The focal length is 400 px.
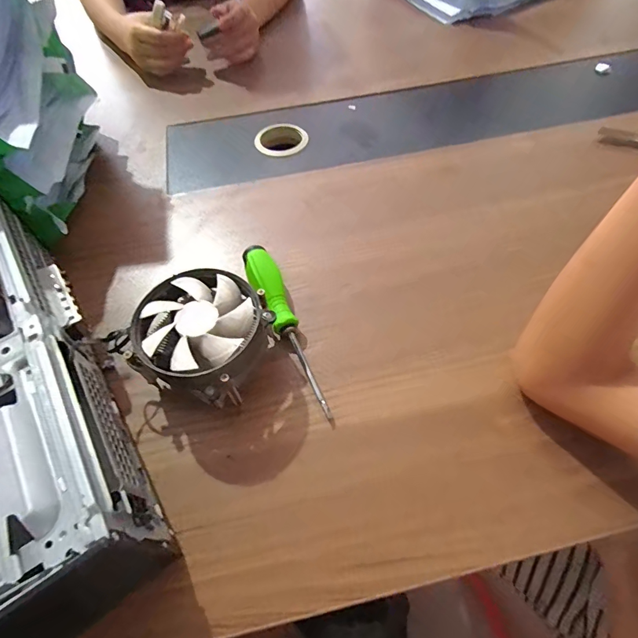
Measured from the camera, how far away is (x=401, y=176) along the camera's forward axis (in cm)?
47.5

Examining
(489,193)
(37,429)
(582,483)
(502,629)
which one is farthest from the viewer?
(502,629)

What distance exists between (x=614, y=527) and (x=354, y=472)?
0.175 m

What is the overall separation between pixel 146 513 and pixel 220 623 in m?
0.085

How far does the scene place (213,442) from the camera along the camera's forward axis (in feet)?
1.021

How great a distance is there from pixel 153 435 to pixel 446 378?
0.243 m

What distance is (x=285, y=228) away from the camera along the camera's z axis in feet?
1.440

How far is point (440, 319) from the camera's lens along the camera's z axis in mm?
362

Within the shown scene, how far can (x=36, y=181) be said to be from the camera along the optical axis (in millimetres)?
391

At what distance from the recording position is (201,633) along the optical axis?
0.250m

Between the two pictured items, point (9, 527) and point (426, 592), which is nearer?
point (9, 527)

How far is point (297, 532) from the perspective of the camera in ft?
0.910

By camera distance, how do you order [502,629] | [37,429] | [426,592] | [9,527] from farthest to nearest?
[426,592], [502,629], [37,429], [9,527]

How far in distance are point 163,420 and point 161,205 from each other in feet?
0.871

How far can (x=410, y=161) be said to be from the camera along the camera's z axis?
1.619 ft

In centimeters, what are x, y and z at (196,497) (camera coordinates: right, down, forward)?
(-8.9, 13.0, 29.1)

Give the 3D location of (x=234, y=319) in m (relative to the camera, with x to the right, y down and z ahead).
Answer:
(-0.063, 0.001, 0.298)

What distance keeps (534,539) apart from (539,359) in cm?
12.0

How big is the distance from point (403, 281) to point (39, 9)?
463mm

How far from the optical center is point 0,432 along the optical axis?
249 mm

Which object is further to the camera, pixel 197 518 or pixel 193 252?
pixel 193 252

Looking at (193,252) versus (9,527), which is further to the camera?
(193,252)

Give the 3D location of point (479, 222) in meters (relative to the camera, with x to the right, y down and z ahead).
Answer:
(0.171, -0.104, 0.425)
